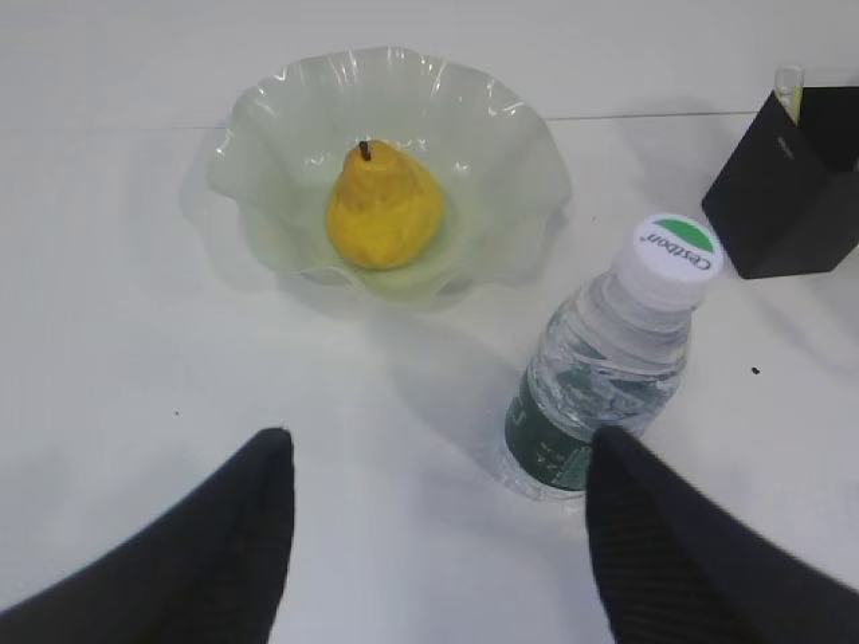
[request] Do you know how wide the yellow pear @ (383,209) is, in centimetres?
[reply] About 6.8cm, judging by the image.
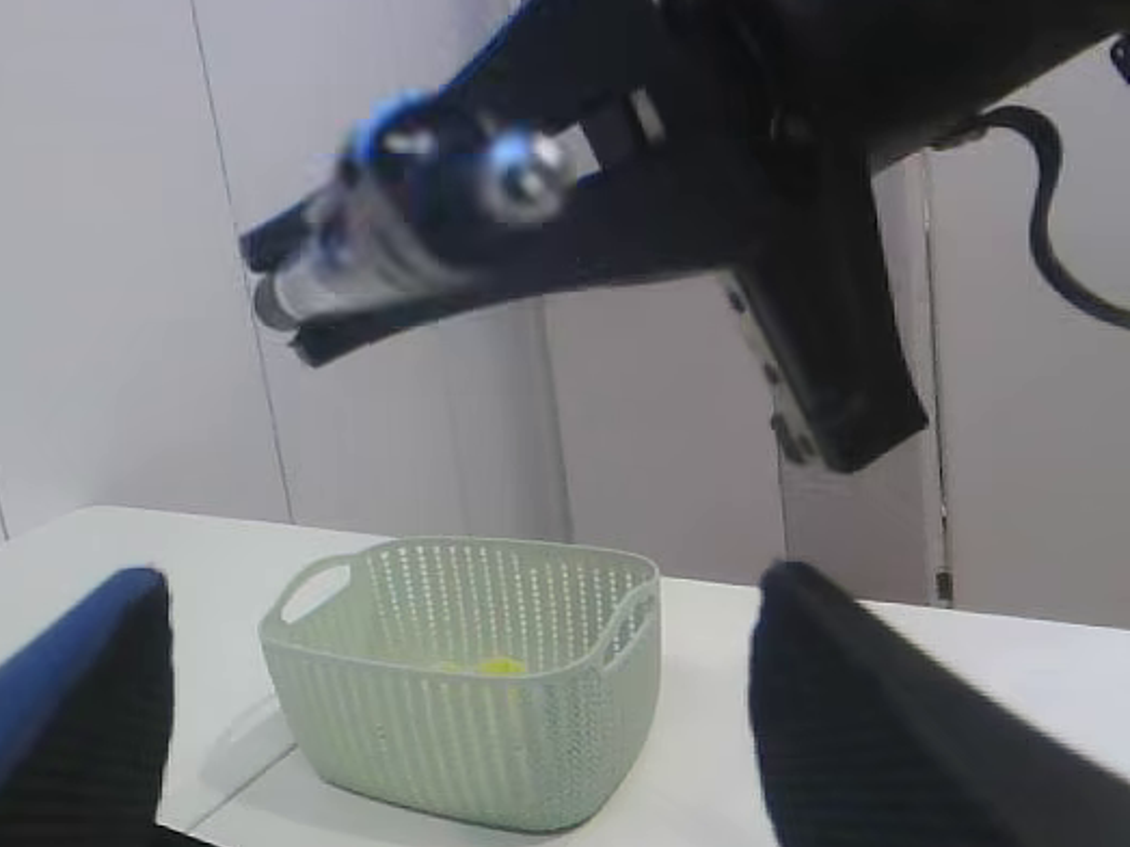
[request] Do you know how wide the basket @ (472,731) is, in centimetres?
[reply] About 21.1cm, judging by the image.
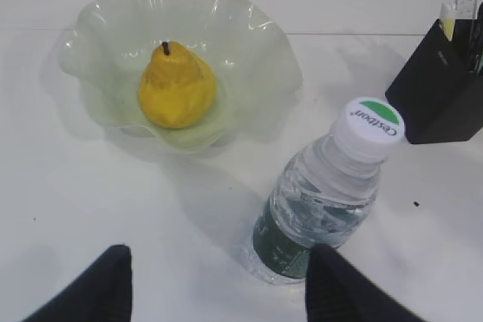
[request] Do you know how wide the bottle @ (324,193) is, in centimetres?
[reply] About 5.5cm, judging by the image.
